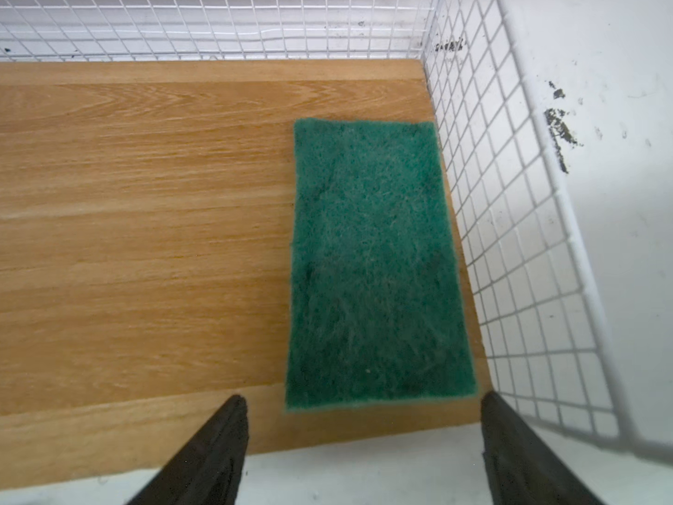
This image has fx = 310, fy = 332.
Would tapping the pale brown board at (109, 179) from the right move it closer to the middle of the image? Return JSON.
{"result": "no"}
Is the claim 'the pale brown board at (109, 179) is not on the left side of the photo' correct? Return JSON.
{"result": "no"}
